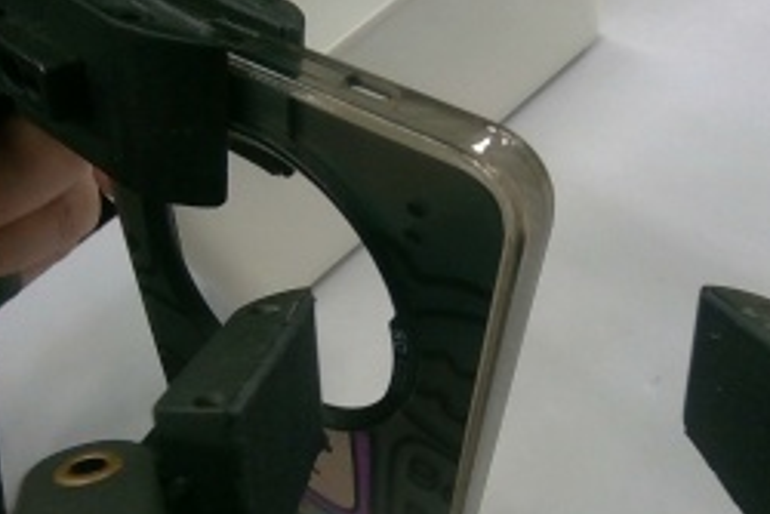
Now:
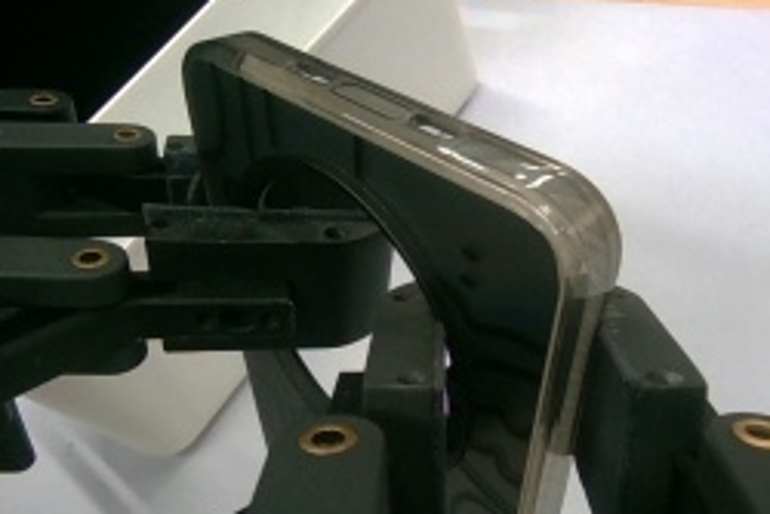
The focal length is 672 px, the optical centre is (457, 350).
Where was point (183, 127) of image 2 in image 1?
[323, 41]
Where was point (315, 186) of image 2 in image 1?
moved
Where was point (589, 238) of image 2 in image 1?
moved
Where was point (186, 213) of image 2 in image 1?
moved
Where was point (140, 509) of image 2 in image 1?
hidden
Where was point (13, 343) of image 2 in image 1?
moved
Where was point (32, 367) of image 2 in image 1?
moved
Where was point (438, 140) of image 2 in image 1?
moved
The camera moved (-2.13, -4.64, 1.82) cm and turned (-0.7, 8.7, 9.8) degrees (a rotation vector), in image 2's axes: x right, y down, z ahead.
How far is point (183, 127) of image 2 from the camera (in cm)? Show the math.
In image 1: (323, 41)
Lens distortion: small
With the camera's turn undone = (323, 41) rotated by (0.7, -8.7, -9.8) degrees = (157, 53)
Disparity in y = 53 - 127 = -74 px
Pixels from centre = 53 - 350 = -297 px
Depth = (focal length · move down - pixels from centre · move ahead) / disparity = (672 · (-4.64) - (-297) · 1.82) / (-74) = (-3118.08 - (-540.54)) / (-74) = -2577.54 / (-74) = 34.8 cm
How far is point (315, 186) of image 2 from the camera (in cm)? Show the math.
In image 1: it moved, so can't triangulate
Depth ≈ 10.4 cm
